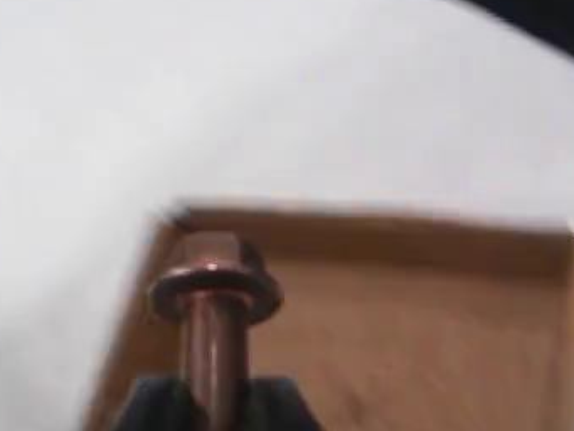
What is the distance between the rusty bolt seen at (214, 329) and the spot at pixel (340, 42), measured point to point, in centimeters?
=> Looks like 22.7 centimeters.
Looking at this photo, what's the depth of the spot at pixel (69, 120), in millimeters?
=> Its depth is about 337 millimeters.
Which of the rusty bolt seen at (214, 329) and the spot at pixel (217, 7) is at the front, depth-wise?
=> The rusty bolt seen at (214, 329) is closer to the camera.
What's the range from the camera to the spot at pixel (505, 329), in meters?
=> It's about 0.270 meters away.
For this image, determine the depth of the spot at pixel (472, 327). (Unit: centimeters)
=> The camera is 27.2 centimeters from the spot at pixel (472, 327).
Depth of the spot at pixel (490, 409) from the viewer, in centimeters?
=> The depth is 26.5 centimeters.
